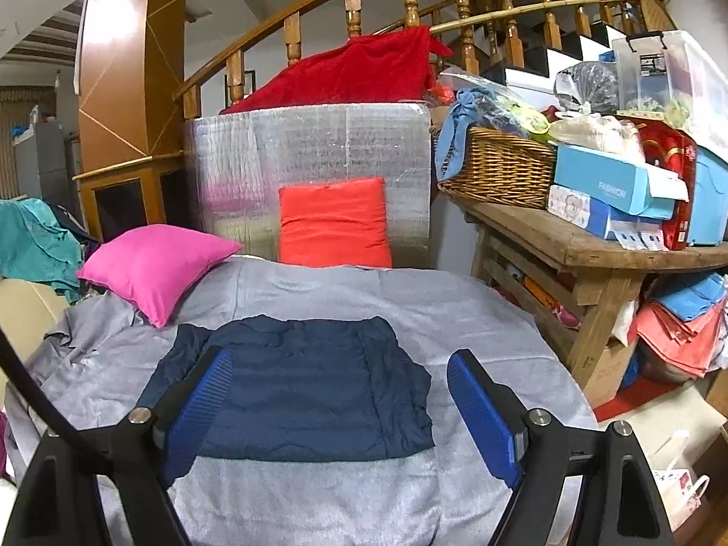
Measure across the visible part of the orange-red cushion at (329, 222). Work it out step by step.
True size ≈ 39.5 cm
Endpoints: (281, 222), (386, 222)
Apparent size = 386 - 281 = 105 px
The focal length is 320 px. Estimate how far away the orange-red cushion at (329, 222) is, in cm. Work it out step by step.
Depth = focal length · true size / apparent size = 320 · 39.5 / 105 = 120.4 cm
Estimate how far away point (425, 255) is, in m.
1.320
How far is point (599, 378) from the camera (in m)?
0.662
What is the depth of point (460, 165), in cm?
82.8
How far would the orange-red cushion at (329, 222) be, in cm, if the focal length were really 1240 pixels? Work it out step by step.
Depth = focal length · true size / apparent size = 1240 · 39.5 / 105 = 466.5 cm
